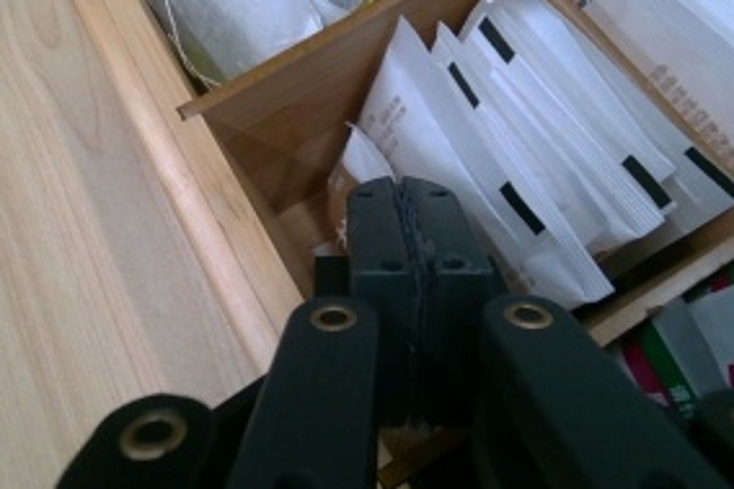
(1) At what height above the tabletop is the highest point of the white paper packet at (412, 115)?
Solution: 6.5 cm.
